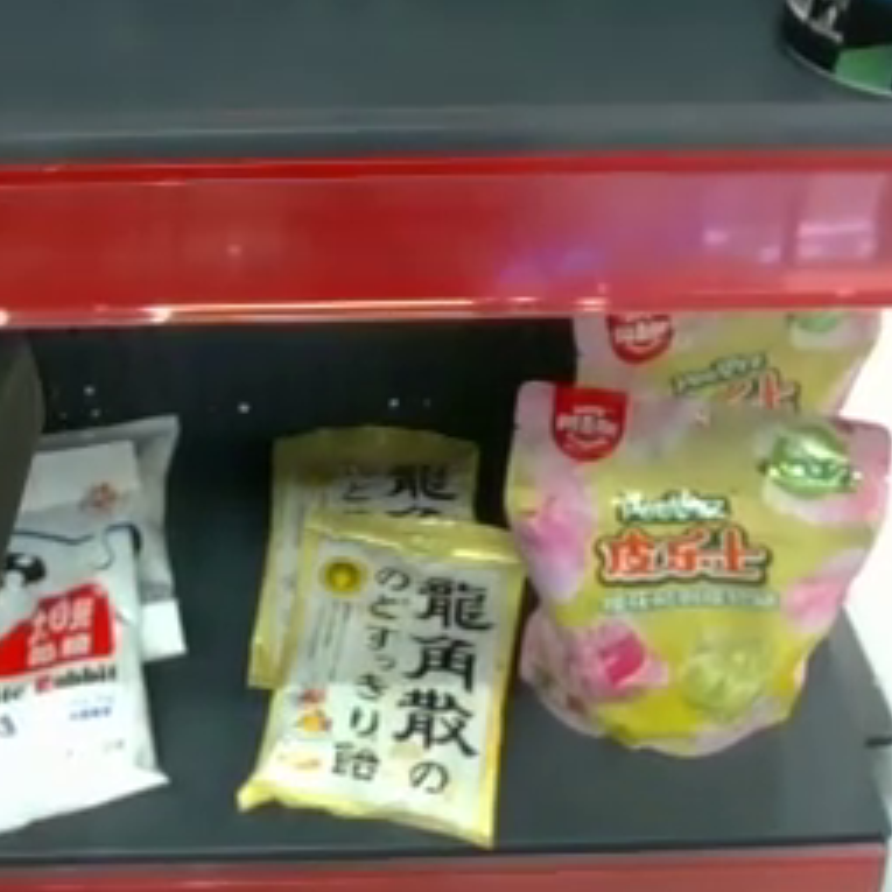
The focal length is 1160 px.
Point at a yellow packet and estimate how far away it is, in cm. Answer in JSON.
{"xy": [407, 652], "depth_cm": 62.6}
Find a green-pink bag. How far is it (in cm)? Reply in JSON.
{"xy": [704, 564], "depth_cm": 54.4}
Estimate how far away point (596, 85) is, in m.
0.284
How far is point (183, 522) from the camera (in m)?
0.708
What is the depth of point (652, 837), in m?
0.591
